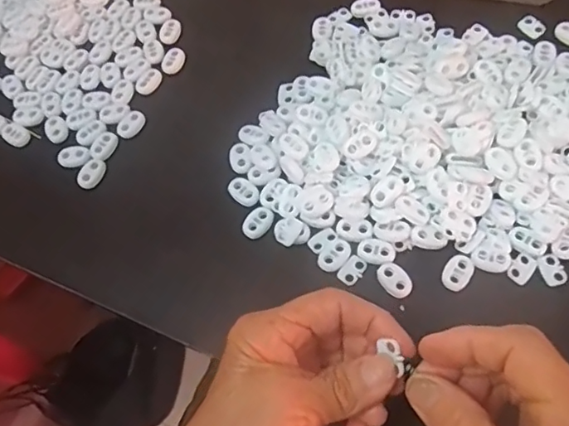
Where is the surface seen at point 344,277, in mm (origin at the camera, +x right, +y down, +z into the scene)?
(36, 39, 322)

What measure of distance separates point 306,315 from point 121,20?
306mm

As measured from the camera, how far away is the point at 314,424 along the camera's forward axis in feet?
0.755

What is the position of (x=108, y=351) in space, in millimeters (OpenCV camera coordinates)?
(-364, 287, 1102)

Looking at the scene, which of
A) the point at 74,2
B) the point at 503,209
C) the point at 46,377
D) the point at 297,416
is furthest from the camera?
the point at 46,377

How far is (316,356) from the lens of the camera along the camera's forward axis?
26.7 cm

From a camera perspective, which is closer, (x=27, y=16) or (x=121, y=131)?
(x=121, y=131)

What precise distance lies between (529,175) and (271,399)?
0.677 ft

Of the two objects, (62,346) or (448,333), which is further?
(62,346)

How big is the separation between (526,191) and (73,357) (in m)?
0.988

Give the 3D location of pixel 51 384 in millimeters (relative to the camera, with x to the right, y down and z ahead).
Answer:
(-459, 338, 1052)

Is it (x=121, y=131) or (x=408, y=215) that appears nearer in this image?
(x=408, y=215)

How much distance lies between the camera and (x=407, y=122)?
13.19 inches

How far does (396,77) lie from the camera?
36.2 centimetres

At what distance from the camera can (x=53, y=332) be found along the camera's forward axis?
1046mm

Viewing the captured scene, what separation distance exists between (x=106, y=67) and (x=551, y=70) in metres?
0.321

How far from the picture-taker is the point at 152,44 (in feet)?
1.358

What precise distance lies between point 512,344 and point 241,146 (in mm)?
216

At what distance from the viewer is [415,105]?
0.346m

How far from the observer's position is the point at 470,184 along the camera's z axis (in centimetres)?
32.5

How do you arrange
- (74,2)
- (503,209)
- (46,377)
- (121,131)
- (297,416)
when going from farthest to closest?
1. (46,377)
2. (74,2)
3. (121,131)
4. (503,209)
5. (297,416)

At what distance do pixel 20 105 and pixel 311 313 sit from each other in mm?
290

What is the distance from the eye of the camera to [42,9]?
0.433 meters
